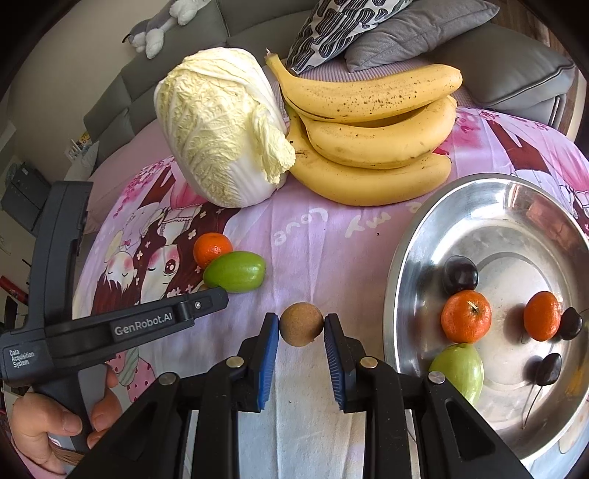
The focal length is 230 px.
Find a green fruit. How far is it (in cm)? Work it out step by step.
Position in the image: (240, 272)
Opposite edges: (234, 251), (234, 292)
Apparent size = 292 - 251 = 41 px
True size ≈ 3.5 cm
Depth = focal length · true size / apparent size = 230 · 3.5 / 41 = 19.6 cm
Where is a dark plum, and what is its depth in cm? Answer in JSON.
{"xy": [459, 273], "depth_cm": 12.8}
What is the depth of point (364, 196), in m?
0.191
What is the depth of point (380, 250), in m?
0.178
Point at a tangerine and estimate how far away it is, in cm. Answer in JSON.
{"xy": [467, 310], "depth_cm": 11.1}
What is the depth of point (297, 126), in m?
0.188
